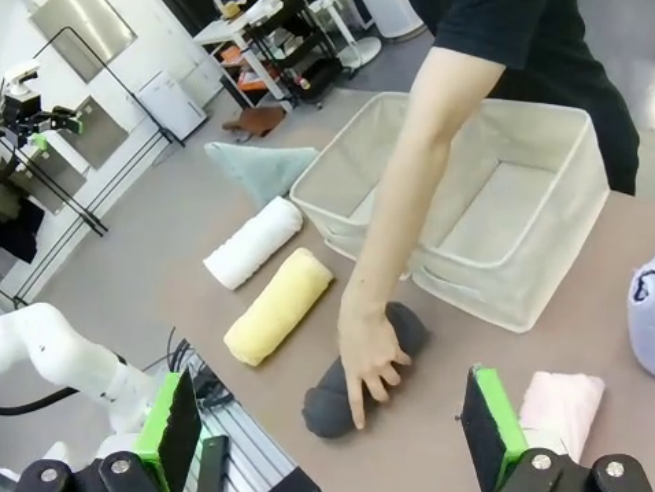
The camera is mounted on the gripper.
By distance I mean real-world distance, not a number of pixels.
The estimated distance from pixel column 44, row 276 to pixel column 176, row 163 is 5 feet.
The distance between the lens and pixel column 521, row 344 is 2 feet.
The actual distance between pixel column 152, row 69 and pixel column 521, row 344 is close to 14 feet.
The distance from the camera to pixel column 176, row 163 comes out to 13 feet.
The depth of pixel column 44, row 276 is 13 feet.
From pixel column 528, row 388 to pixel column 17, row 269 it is 14 feet.
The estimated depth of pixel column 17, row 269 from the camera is 12 feet.
